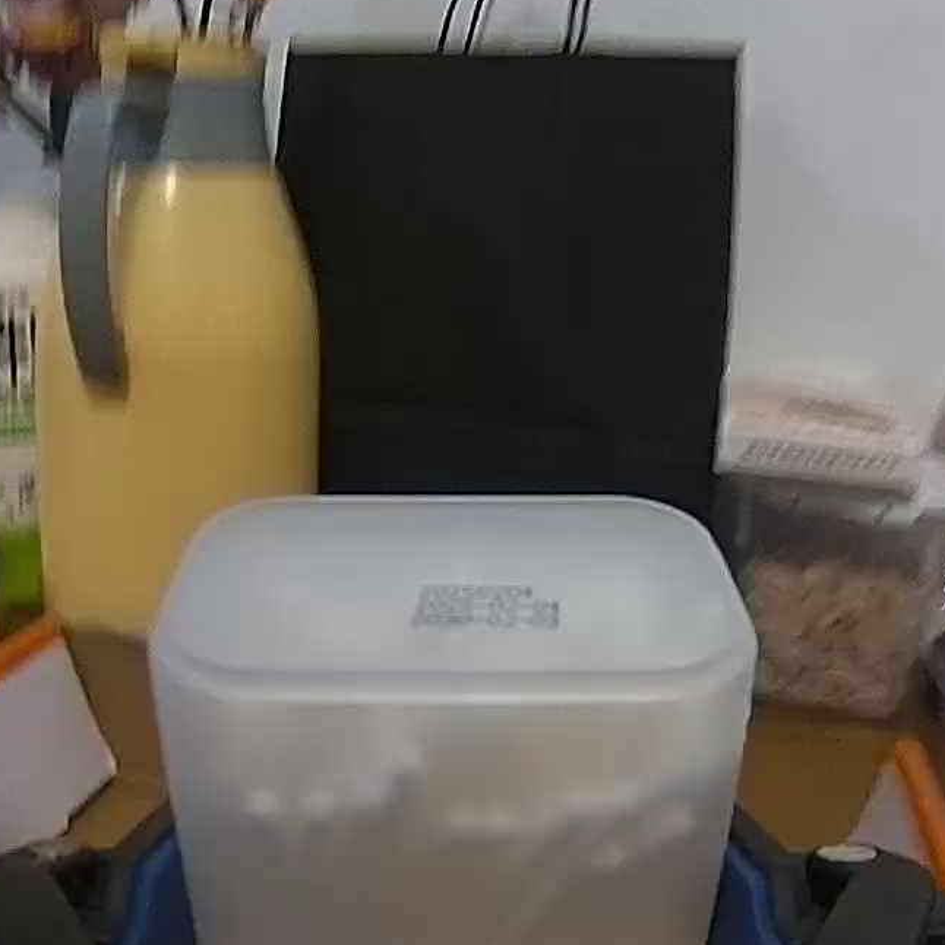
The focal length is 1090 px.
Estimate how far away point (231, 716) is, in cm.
9.2
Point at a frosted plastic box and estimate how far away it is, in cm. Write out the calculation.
Pixel: (454, 730)
Opposite edges: (173, 797), (732, 797)
Size in pixels = 732 - 173 = 559 px
True size ≈ 5.2 cm
Distance from the camera = focal length * true size / size in pixels = 1090 * 5.2 / 559 = 10.1 cm
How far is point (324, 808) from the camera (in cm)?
9.6
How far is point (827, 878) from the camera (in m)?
0.095
